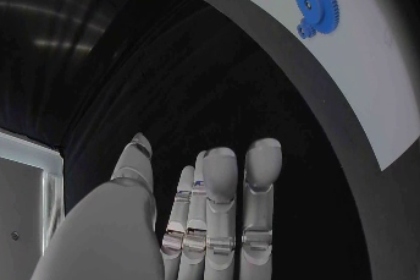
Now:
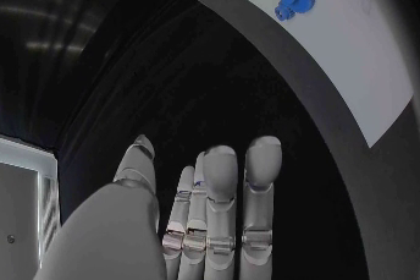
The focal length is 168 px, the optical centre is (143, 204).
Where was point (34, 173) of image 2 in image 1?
[40, 170]
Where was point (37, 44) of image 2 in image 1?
[45, 42]
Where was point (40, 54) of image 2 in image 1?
[49, 52]
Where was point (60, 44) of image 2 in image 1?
[69, 43]
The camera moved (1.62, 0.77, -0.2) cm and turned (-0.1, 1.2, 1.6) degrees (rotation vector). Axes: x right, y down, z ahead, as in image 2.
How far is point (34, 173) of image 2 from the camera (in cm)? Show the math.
In image 1: (40, 170)
Lens distortion: too large to triangulate
Estimated depth ≈ 167.5 cm
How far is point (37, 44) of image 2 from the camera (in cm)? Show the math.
In image 1: (45, 42)
Lens distortion: too large to triangulate
Estimated depth ≈ 81.6 cm
